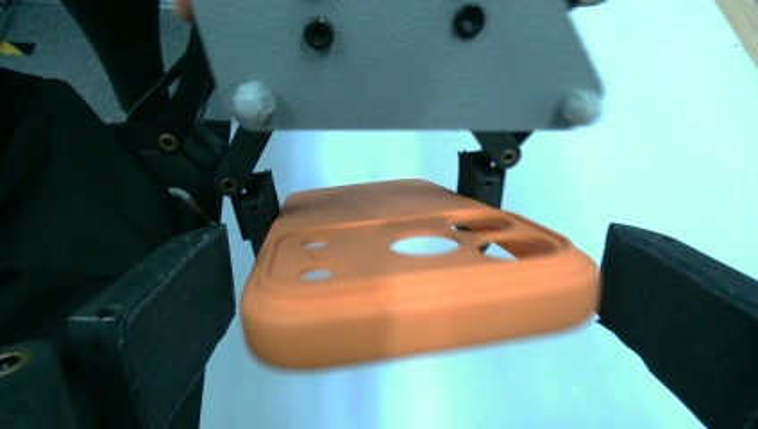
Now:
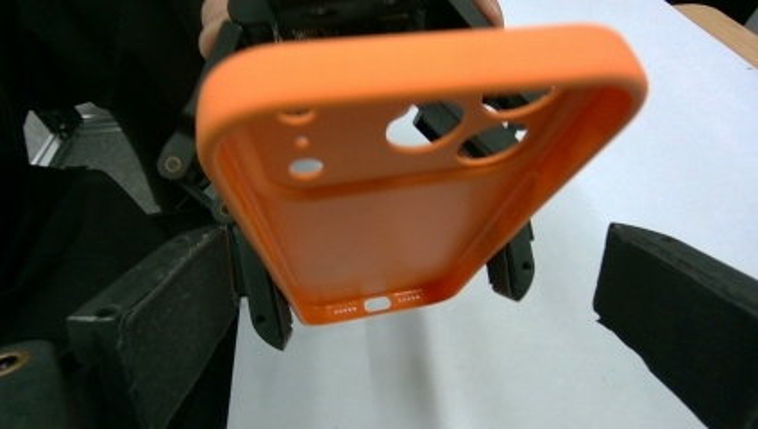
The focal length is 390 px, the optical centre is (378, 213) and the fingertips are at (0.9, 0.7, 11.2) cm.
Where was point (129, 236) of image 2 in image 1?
[99, 166]
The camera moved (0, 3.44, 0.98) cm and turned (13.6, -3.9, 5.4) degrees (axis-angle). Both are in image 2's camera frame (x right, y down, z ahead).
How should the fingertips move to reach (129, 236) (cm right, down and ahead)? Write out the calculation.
Same point in image 1: (99, 166)
Lens distortion: small
With the camera's turn undone = (99, 166) rotated by (-13.6, 3.9, -5.4) degrees = (137, 283)
Disparity in y = 283 − 236 = 47 px
Pixels from centre = 283 − 213 = 70 px
Depth = (focal length × move down − pixels from centre × move ahead) ÷ disparity = (390 × 3.44 − 70 × 0.98) ÷ 47 = (1341.6 − 68.6) ÷ 47 = 1273 ÷ 47 = 27.1 cm
Right of the camera ≈ -17.5 cm
Down from the camera ≈ 1.6 cm
Offset = (right, down, depth) − fingertips = (-17.5, 1.6, 27.1) − (0.9, 0.7, 11.2) = (-18.4, 0.9, 15.9) cm
Between the fingers? no
